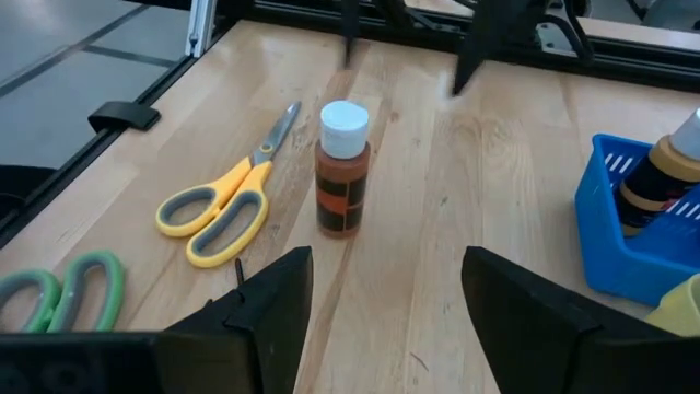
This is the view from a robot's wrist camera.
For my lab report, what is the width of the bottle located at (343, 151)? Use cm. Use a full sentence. The true width of the bottle located at (343, 151) is 3.2cm.
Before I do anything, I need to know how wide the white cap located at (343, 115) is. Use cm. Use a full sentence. The real width of the white cap located at (343, 115) is roughly 2.4cm.
